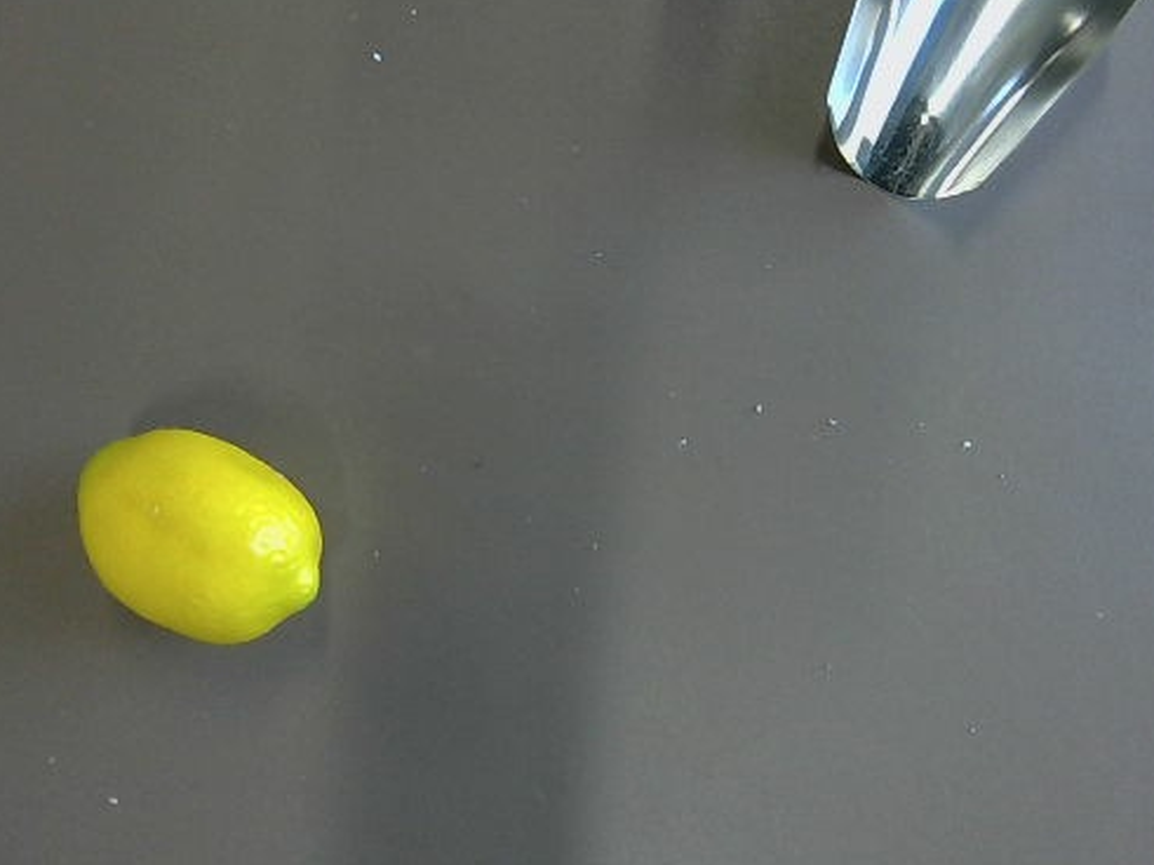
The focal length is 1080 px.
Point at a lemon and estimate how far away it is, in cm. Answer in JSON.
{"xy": [200, 537], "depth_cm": 35.6}
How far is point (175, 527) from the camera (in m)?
0.356
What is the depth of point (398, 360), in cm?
41.3
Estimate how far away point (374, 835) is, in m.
0.399
